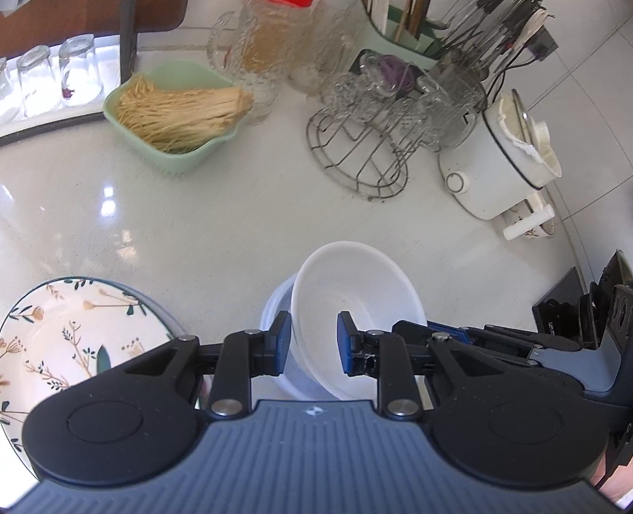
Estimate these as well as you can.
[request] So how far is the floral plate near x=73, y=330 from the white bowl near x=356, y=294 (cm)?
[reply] 23.4
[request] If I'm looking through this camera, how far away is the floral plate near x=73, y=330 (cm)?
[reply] 17.5
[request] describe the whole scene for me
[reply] A gripper with two black fingers is reaching over a glossy, pale kitchen counter, close to some white bowls. A floral plate is on the left, and a green dish of pale dried strands sits toward the back. Glassware, a wire rack, utensils and a white appliance line the back and right side, next to a tiled wall.
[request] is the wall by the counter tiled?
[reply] Yes, it has light-coloured tiles with visible grout lines.
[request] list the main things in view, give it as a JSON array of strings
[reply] ["floral plate", "white bowls", "green dish of dried noodle-like strands", "glass mugs", "small clear glasses", "wire rack", "white appliance", "kitchen utensils", "black and blue-grey gripper"]
